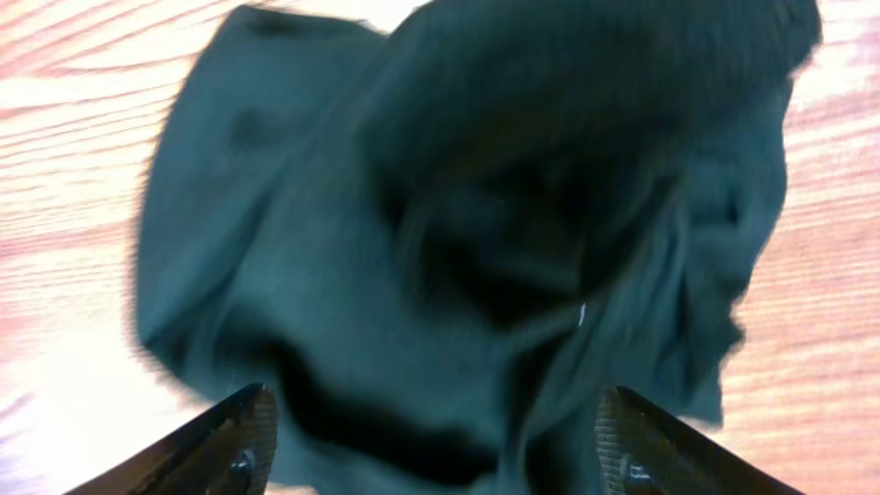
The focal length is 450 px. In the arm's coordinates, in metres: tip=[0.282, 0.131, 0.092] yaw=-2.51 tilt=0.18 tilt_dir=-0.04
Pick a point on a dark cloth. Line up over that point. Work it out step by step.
Dark cloth: pixel (462, 206)
Going straight down, the gripper lands at: (469, 259)
Error right in the image ≈ -0.003 m
Error up in the image ≈ 0.022 m
Image right, in the arm's axes = (cos(yaw), sin(yaw)) = (cos(-2.51), sin(-2.51)) = (-0.807, -0.590)
Image up, in the arm's axes = (-sin(yaw), cos(yaw)) = (0.590, -0.807)
Move = error right × image right + error up × image up = -0.003 × (-0.807, -0.590) + 0.022 × (0.590, -0.807) = (0.015, -0.016) m
Target = tip + move = (0.282, 0.131) + (0.015, -0.016) = (0.297, 0.115) m
Length of the move = √(0.015² + (-0.016)²) = 0.022 m
Lined up before moving (within 0.02 m)? 0.022 ≥ 0.02, so no
